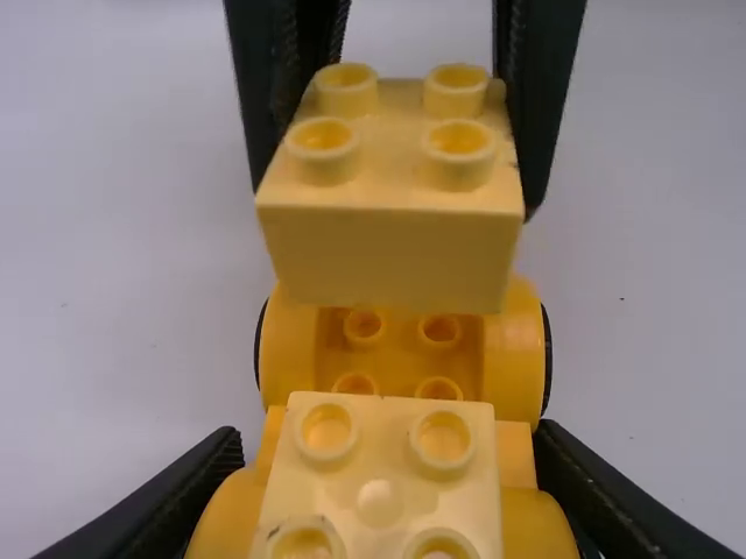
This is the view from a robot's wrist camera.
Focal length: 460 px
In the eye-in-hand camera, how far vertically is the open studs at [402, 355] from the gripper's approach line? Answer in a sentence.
The tool-frame vertical offset from the gripper line to the open studs at [402, 355] comes out to 21 millimetres up.

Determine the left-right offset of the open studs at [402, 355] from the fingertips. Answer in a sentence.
With respect to the gripper tips, the lateral displacement of the open studs at [402, 355] is 3 millimetres to the right.

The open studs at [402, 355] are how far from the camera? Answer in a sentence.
In camera coordinates, the open studs at [402, 355] have a depth of 90 millimetres.

